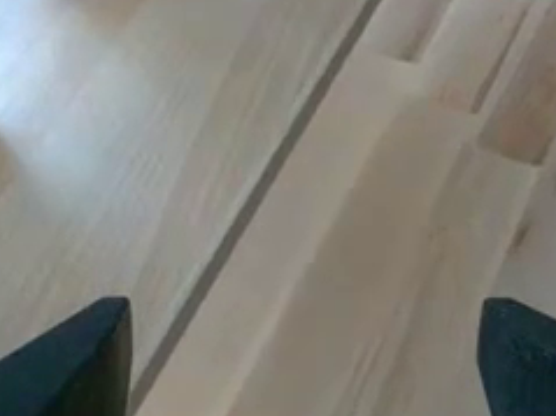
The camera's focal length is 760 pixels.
Q1. the depth at the spot at (75, 252)?
a: 52.5 cm
b: 6.5 cm
c: 13.0 cm
d: 26.1 cm
A1. d

Q2. Estimate how far from the lens the spot at (345, 38) is.
a: 29.2 cm
b: 54.4 cm
A2. a

Q3. how much further back is the spot at (415, 112) compared to the spot at (457, 389)
a: 4.4 cm
b: 8.3 cm
c: 2.3 cm
A3. b

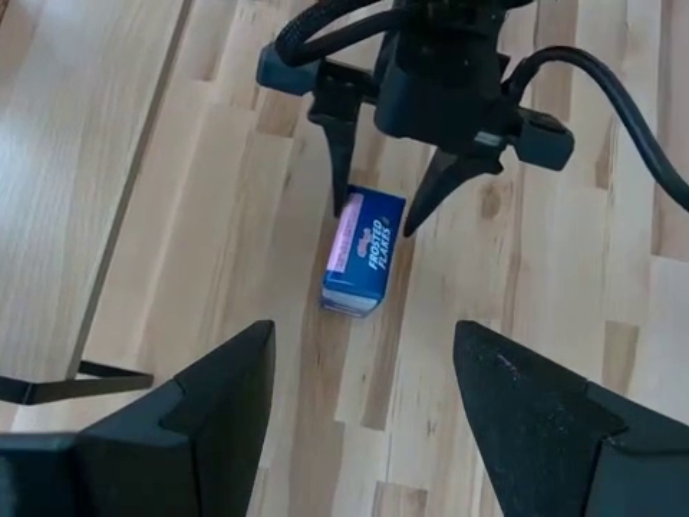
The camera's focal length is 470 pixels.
Q4. the depth at the spot at (688, 127)?
a: 11.6 cm
b: 97.6 cm
c: 47.9 cm
d: 23.5 cm
A4. c

Q5. Estimate how far from the lens the spot at (236, 279) is.
a: 19.4 cm
b: 42.0 cm
c: 9.0 cm
A5. b

Q6. how much further back is the spot at (607, 39) compared to the spot at (10, 208)
a: 22.5 cm
b: 12.0 cm
c: 42.1 cm
A6. a

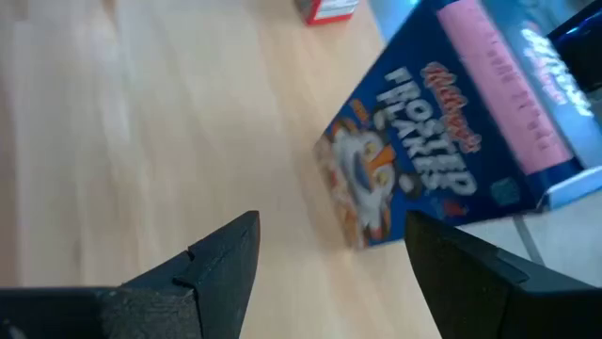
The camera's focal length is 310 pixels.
Q7. the depth at the spot at (16, 112)?
a: 62.3 cm
b: 6.3 cm
c: 29.1 cm
d: 13.6 cm
A7. c

Q8. Estimate how far from the lens the spot at (20, 21) is.
a: 21.3 cm
b: 32.0 cm
c: 48.1 cm
A8. b

Q9. how much further back is the spot at (582, 66) compared to the spot at (236, 261)
a: 89.6 cm
b: 186.5 cm
c: 43.1 cm
A9. b

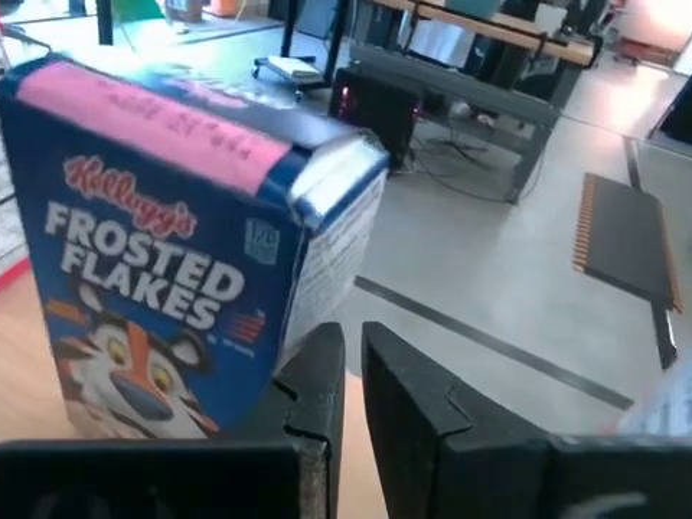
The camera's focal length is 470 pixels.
Q10. the depth at the spot at (681, 170)?
a: 125.7 cm
b: 183.9 cm
c: 393.8 cm
d: 269.1 cm
A10. c

Q11. Estimate how far from the lens the spot at (570, 225) is.
a: 118.8 cm
b: 179.7 cm
c: 271.7 cm
A11. c

Q12. how much further back is the spot at (547, 224) compared to the spot at (541, 276)
a: 23.6 cm
b: 43.9 cm
A12. b

